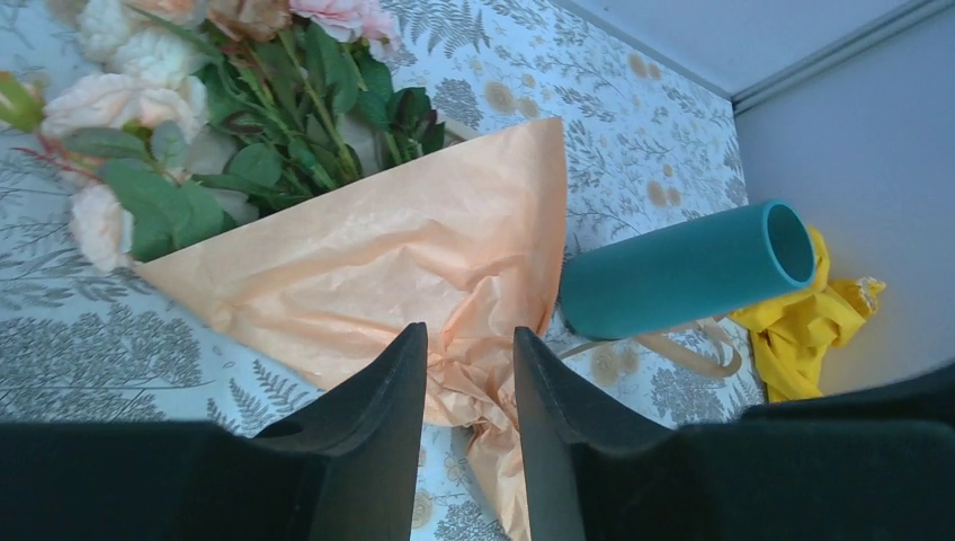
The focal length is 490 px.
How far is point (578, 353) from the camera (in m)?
0.508
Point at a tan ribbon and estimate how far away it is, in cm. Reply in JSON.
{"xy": [707, 366], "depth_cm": 62.8}
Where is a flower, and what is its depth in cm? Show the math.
Pixel: (100, 224)
Endpoints: (84, 190), (123, 266)
Size in pixels = √((123 - 84)² + (266 - 190)²) = 85 px
Physical size ≈ 4.7 cm
Depth = focal length × physical size / size in pixels = 490 × 4.7 / 85 = 27.1 cm
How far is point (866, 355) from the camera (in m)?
0.693
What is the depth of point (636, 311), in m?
0.441
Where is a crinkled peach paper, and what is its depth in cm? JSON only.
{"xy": [429, 245], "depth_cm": 35.6}
